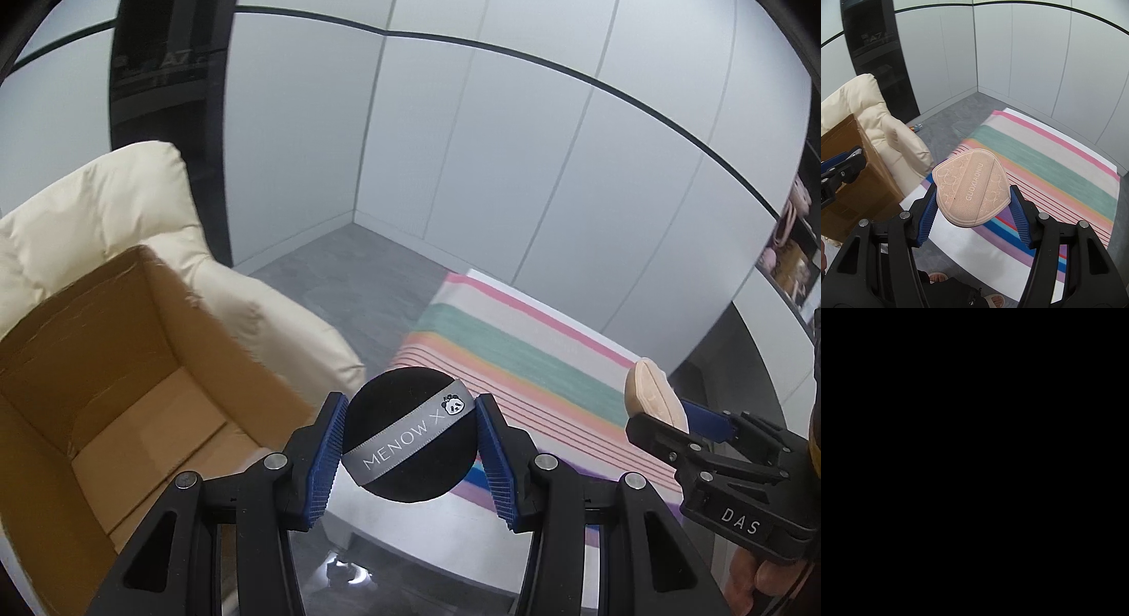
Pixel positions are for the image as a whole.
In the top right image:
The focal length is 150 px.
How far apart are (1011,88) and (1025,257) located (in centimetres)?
133.6

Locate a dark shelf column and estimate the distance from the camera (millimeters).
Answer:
(877,59), 669 millimeters

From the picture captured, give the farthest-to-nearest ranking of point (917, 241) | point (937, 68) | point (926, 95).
1. point (926, 95)
2. point (937, 68)
3. point (917, 241)

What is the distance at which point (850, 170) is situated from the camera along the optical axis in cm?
11.2

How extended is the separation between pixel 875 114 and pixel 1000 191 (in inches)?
24.52

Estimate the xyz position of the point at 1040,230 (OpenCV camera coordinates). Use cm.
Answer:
(3.6, 4.3, 6.7)

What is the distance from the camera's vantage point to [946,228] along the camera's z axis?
30.5 centimetres

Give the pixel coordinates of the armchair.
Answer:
[865, 111]

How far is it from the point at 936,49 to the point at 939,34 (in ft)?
0.459

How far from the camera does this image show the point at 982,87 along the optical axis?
150.8 centimetres

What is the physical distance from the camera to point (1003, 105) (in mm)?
1392

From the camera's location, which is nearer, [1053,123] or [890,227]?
[890,227]

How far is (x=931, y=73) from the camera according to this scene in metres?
1.066

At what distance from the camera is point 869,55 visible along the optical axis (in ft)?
1.983

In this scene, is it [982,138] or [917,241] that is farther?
[982,138]

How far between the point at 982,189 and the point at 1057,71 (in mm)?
1132

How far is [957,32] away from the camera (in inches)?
37.59

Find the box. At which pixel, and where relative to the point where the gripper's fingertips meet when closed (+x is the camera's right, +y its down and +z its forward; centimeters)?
(853,180), offset (-14.9, 0.2, 0.2)

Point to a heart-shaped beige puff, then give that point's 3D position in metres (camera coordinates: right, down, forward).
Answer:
(971, 187), at (-0.003, 0.025, 0.105)

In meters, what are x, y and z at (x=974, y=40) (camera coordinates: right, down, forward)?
(0.004, -1.121, 1.128)

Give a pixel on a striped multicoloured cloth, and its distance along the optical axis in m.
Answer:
(1043,166), 0.400 m

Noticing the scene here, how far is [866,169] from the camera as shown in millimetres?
219
